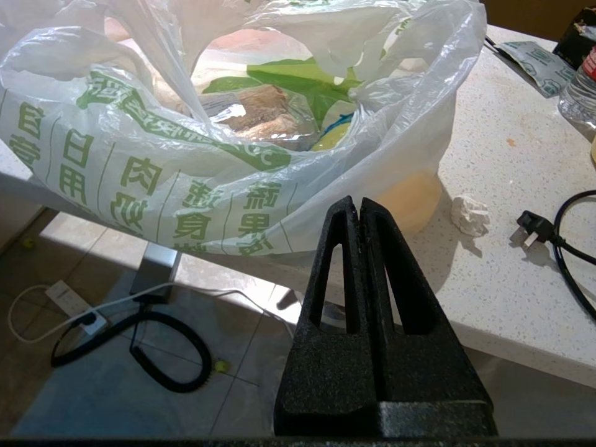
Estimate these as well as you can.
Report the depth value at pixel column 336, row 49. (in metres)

0.421 metres.

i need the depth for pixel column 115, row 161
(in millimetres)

298 millimetres.

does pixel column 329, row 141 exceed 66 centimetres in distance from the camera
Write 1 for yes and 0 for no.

0

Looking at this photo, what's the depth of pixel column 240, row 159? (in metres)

0.332 metres.

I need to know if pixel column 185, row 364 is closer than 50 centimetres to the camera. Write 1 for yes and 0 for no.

0

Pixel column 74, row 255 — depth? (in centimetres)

136.0 centimetres.

